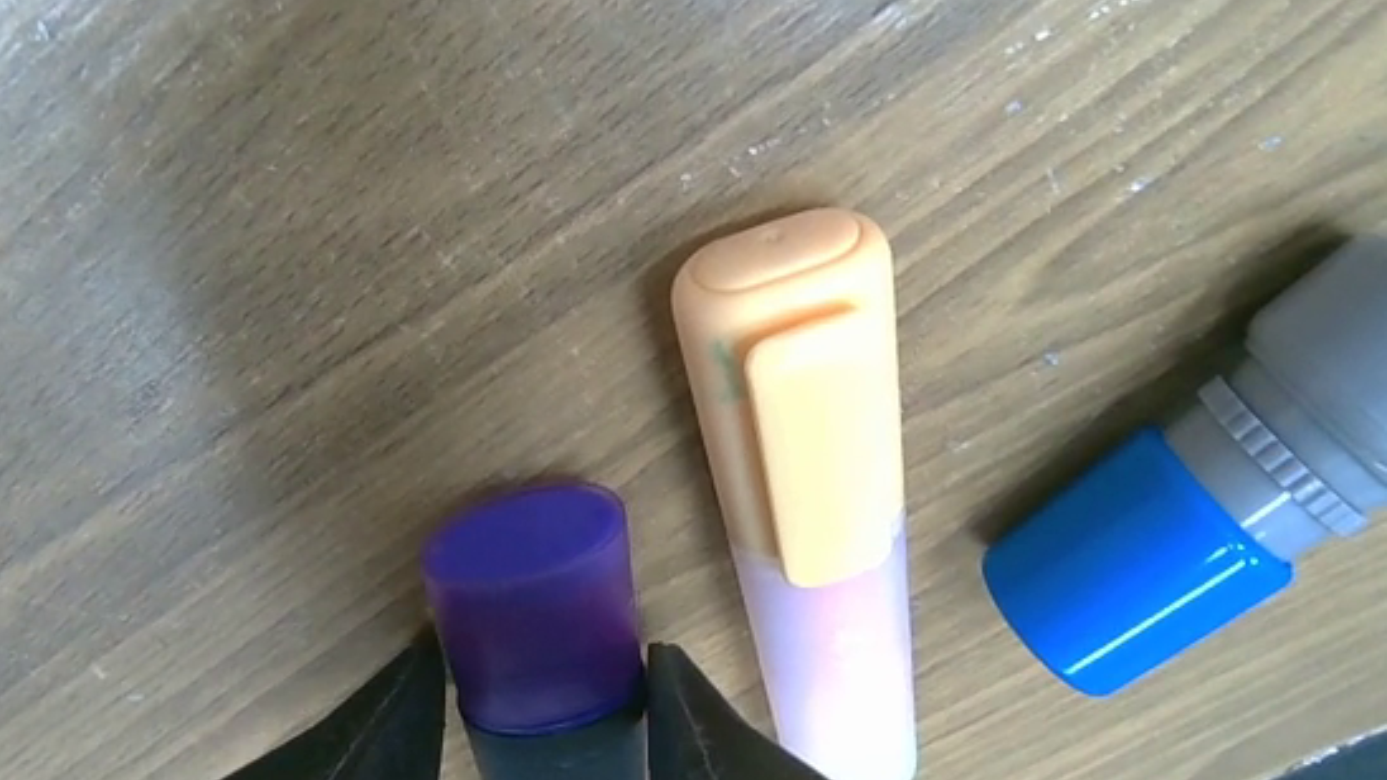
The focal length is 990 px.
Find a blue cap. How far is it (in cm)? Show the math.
Location: (1130, 566)
Endpoints: (1033, 650), (1215, 504)
Span in the image = sqrt((1215 - 1033)**2 + (650 - 504)**2) = 233 px
Physical span ~ 3.0 cm
Depth = focal length * physical span / span in the image = 990 * 3.0 / 233 = 12.7 cm
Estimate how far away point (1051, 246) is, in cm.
12.0
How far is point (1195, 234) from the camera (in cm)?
12.3
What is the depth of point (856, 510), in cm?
12.0
